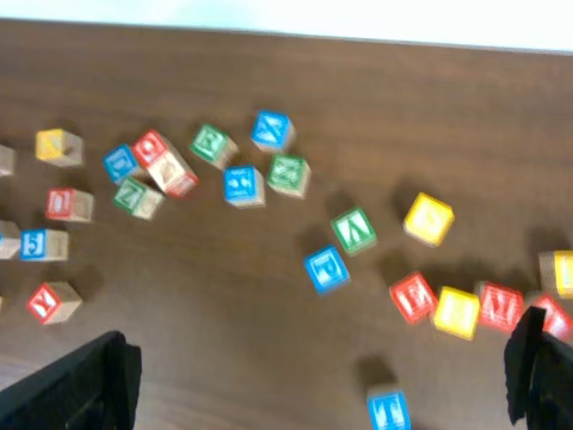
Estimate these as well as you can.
depth to the point at column 349, row 355: 35 cm
the point at column 82, row 399 camera depth: 8 cm
camera range to the point at column 1, row 339: 43 cm
sensor-to-point at column 221, row 271 distance: 39 cm
depth at the point at column 382, row 165: 37 cm
depth of the point at column 552, row 167: 34 cm
3D distance between the point at column 382, row 165 and the point at column 82, row 399: 33 cm
